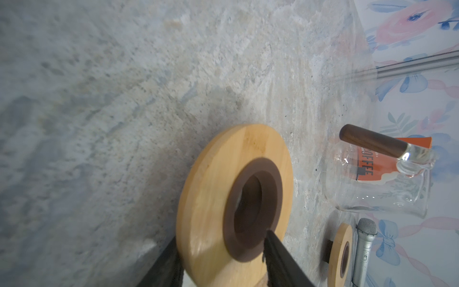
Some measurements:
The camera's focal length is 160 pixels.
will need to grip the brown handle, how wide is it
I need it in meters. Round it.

0.02

